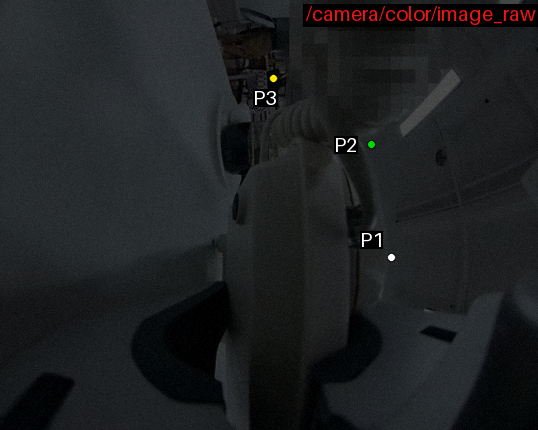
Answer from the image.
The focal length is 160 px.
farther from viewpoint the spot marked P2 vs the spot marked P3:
spot marked P2
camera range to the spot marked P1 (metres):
2.79
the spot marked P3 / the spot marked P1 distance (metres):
4.21
